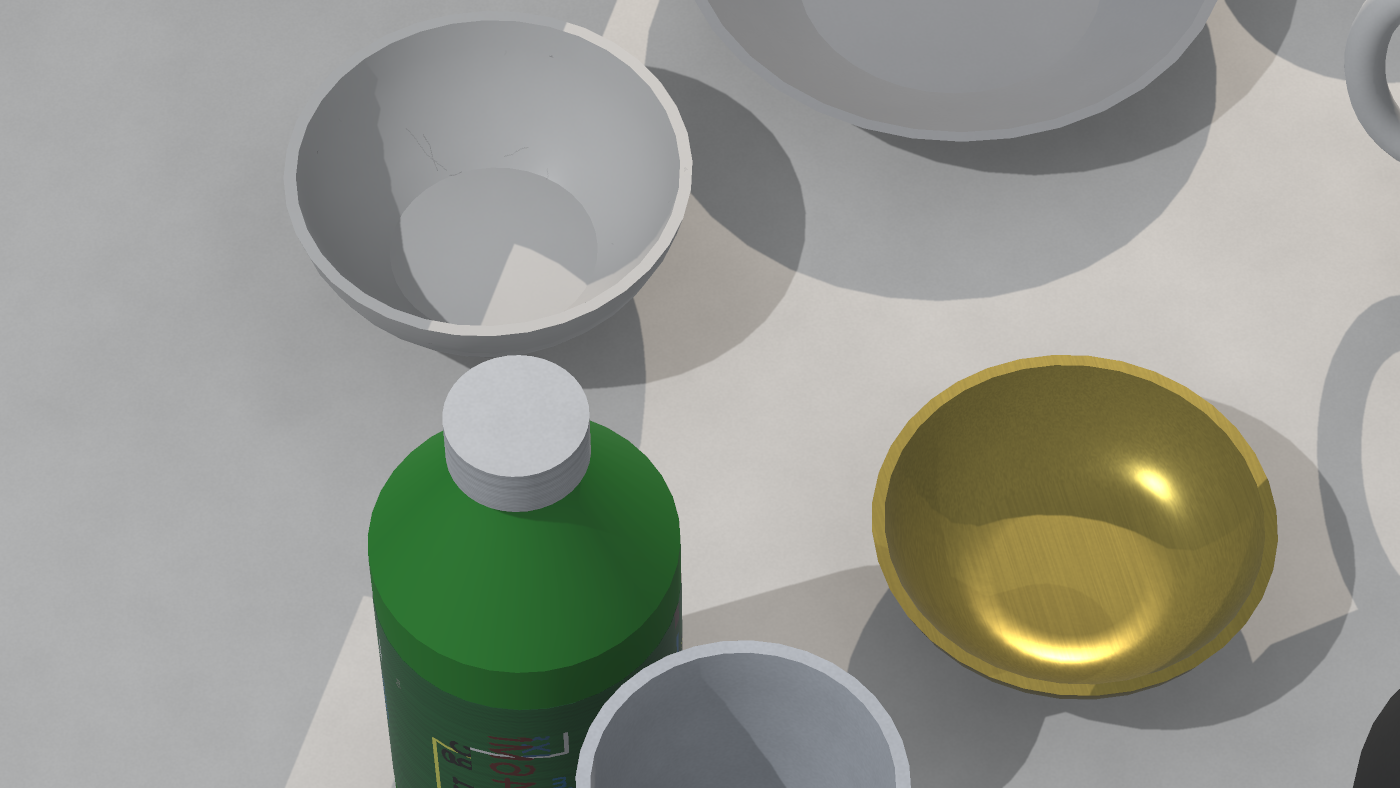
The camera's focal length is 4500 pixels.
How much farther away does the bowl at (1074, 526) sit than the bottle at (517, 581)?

149 mm

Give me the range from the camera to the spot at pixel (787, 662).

929 mm

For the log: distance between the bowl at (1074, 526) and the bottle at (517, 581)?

196 mm

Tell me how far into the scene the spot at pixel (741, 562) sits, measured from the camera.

1075 mm

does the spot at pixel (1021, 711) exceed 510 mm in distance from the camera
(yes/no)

yes

